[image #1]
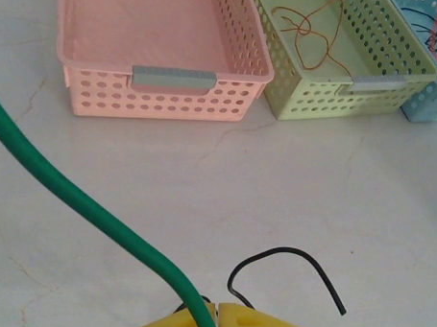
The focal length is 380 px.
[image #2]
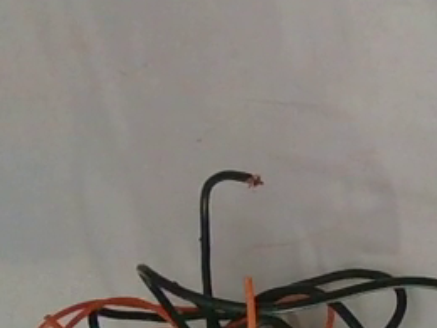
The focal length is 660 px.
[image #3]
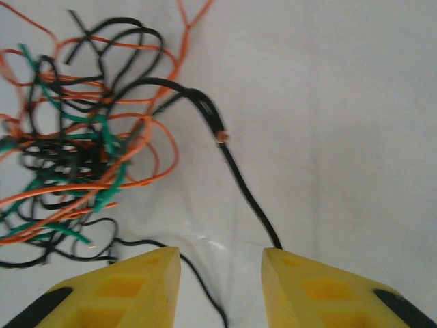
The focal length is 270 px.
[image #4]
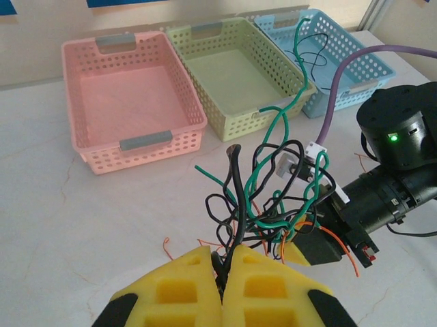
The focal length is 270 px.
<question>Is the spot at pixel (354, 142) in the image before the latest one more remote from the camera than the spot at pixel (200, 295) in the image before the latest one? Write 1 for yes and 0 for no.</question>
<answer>0</answer>
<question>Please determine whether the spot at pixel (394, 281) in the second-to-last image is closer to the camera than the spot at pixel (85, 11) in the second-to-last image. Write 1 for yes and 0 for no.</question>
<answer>1</answer>
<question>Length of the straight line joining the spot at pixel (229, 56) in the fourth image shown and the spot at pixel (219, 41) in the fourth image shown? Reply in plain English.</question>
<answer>Straight-line distance, the spot at pixel (229, 56) in the fourth image shown to the spot at pixel (219, 41) in the fourth image shown: 0.044 m.</answer>
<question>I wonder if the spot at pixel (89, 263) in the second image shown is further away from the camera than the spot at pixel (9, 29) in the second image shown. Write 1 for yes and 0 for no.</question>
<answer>0</answer>
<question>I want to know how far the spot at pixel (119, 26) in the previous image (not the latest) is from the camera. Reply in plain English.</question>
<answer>The spot at pixel (119, 26) in the previous image (not the latest) sits 0.172 m from the camera.</answer>
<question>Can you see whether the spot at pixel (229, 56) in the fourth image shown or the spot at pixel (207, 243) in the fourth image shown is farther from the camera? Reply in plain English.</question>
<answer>From the camera's viewpoint, the farther of the spot at pixel (229, 56) in the fourth image shown and the spot at pixel (207, 243) in the fourth image shown is the spot at pixel (229, 56) in the fourth image shown.</answer>
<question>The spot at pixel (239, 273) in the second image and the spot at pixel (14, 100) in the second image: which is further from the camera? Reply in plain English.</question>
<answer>Of the spot at pixel (239, 273) in the second image and the spot at pixel (14, 100) in the second image, the more distant from the viewpoint is the spot at pixel (14, 100) in the second image.</answer>
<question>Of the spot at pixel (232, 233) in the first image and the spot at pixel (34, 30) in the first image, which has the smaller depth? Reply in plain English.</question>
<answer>The nearer to the camera, of the spot at pixel (232, 233) in the first image and the spot at pixel (34, 30) in the first image, is the spot at pixel (232, 233) in the first image.</answer>
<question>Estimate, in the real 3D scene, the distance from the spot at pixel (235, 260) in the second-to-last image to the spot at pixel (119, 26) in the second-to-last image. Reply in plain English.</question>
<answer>Measured in 3D, the distance from the spot at pixel (235, 260) in the second-to-last image to the spot at pixel (119, 26) in the second-to-last image is 0.161 m.</answer>
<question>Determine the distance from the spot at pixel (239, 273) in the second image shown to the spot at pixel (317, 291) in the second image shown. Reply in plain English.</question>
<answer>The 3D distance between the spot at pixel (239, 273) in the second image shown and the spot at pixel (317, 291) in the second image shown comes to 0.034 m.</answer>
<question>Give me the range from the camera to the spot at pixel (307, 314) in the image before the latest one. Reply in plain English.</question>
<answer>Looking through the camera, the spot at pixel (307, 314) in the image before the latest one is about 0.055 m away.</answer>
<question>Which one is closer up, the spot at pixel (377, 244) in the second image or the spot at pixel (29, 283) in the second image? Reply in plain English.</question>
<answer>Of the spot at pixel (377, 244) in the second image and the spot at pixel (29, 283) in the second image, the one in front from the camera's view is the spot at pixel (377, 244) in the second image.</answer>
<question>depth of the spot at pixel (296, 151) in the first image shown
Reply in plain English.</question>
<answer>Along the camera's viewing axis, the spot at pixel (296, 151) in the first image shown is 0.455 m out.</answer>
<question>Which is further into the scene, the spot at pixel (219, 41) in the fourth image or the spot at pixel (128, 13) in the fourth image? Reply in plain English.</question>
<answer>Seen from the camera, of the spot at pixel (219, 41) in the fourth image and the spot at pixel (128, 13) in the fourth image the further one is the spot at pixel (219, 41) in the fourth image.</answer>
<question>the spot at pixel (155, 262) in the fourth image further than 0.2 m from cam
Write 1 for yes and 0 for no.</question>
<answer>1</answer>
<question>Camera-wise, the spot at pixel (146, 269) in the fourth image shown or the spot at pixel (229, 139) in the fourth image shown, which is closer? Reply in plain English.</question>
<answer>From the camera's viewpoint, the closer of the spot at pixel (146, 269) in the fourth image shown and the spot at pixel (229, 139) in the fourth image shown is the spot at pixel (146, 269) in the fourth image shown.</answer>
